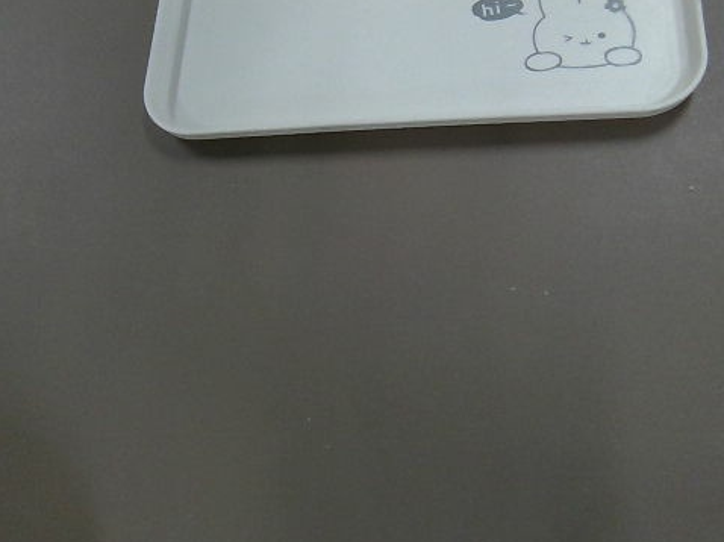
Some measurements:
distance point x=361, y=397 to point x=241, y=197 (mm) = 132
distance point x=283, y=467 to point x=290, y=330 (mm) = 68
distance point x=600, y=121 to point x=670, y=336 (mm) = 117
viewer distance to point x=241, y=197 (mm) = 389
camera range to point x=600, y=121 (mm) = 365
measured depth of point x=283, y=467 (mm) = 334
point x=670, y=336 camera depth (mm) = 322
depth to point x=290, y=330 (mm) = 358
